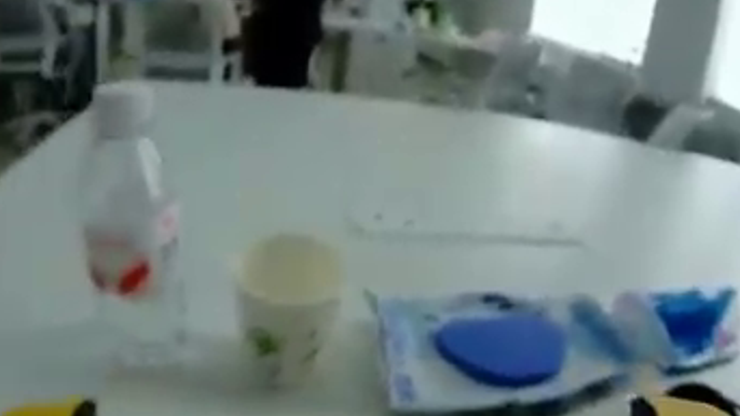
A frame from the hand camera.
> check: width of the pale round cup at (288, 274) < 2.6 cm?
No.
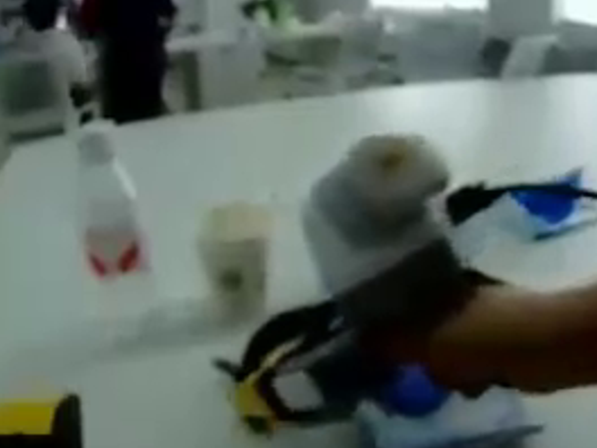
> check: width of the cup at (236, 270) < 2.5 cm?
No.
